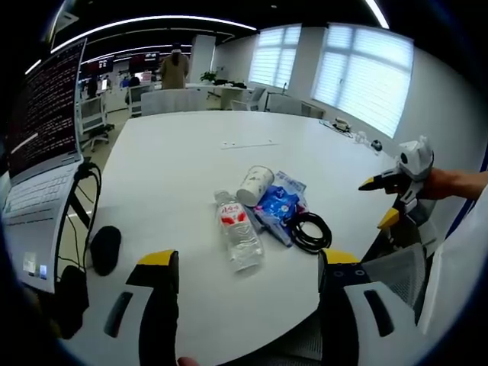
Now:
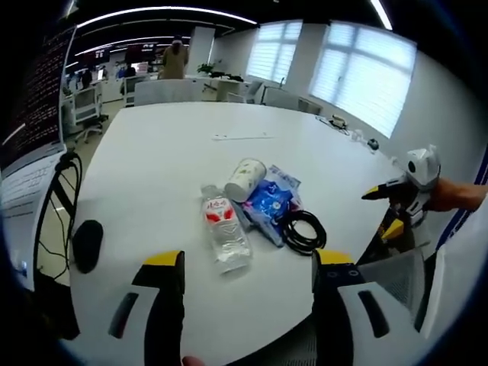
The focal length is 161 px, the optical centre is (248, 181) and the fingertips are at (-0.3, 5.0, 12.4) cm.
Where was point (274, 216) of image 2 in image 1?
[283, 218]
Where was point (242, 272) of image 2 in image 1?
[254, 270]
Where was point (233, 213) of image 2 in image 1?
[246, 216]
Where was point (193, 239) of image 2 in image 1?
[209, 241]
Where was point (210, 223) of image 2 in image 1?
[225, 225]
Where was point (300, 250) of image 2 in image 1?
[307, 249]
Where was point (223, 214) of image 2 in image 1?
[236, 217]
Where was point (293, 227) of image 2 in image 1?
[301, 228]
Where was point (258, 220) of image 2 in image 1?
[268, 222]
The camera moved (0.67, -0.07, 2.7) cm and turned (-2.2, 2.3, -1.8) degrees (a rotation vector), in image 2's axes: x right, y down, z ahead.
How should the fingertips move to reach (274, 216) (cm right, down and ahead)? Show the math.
Match in image 1: (283, 218)
Lens distortion: small
Without the rotation = (283, 218) rotated by (2.2, -2.3, 1.8) degrees = (275, 212)
Parallax in y = 212 - 216 = -4 px, too small to triangulate
Depth ≈ 31.2 cm
Right of the camera ≈ 5.2 cm
Down from the camera ≈ 6.9 cm
From the fingertips = (right, down, depth) - fingertips = (5.2, 6.9, 31.2) - (-0.3, 5.0, 12.4) = (5.5, 1.9, 18.8) cm
If I closed now, would that point be between the fingertips? no
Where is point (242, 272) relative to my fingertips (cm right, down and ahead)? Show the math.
Match in image 1: (254, 270)
Lens distortion: large, but it has little effect on this depth
Without the rotation = (254, 270) rotated by (2.2, -2.3, 1.8) degrees = (245, 262)
Parallax in y = 262 - 272 = -10 px
Pixels from centre = 262 - 181 = 81 px
Depth = (focal length * move down - pixels from centre * move ahead) / parallax = (161 * (-0.07) - 81 * 2.7) / (-10) = (-11.27 - 218.7) / (-10) = -229.97 / (-10) = 23.0 cm
Right of the camera ≈ -1.1 cm
Down from the camera ≈ 14.6 cm
From the fingertips = (right, down, depth) - fingertips = (-1.1, 14.6, 23.0) - (-0.3, 5.0, 12.4) = (-0.8, 9.6, 10.6) cm
If I closed now, would that point be between the fingertips? no
